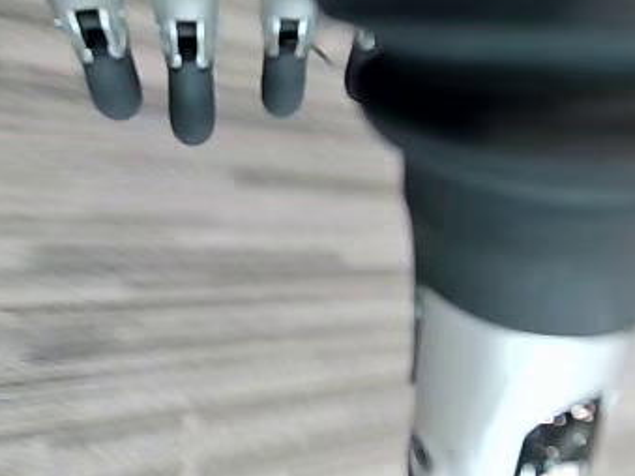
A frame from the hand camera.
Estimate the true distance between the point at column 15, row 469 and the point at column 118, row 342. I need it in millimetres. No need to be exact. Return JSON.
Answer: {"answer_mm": 149}
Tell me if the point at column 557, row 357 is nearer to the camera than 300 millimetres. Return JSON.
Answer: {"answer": true}
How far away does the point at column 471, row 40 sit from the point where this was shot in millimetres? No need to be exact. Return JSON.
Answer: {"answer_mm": 100}
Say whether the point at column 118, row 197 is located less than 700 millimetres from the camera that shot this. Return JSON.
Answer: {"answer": true}
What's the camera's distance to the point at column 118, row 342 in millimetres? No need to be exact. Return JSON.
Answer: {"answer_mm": 575}
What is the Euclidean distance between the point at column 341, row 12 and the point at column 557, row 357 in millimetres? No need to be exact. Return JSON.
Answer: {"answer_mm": 111}
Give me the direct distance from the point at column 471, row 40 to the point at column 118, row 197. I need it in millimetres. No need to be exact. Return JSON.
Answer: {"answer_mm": 506}
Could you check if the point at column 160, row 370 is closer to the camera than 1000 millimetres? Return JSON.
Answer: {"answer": true}
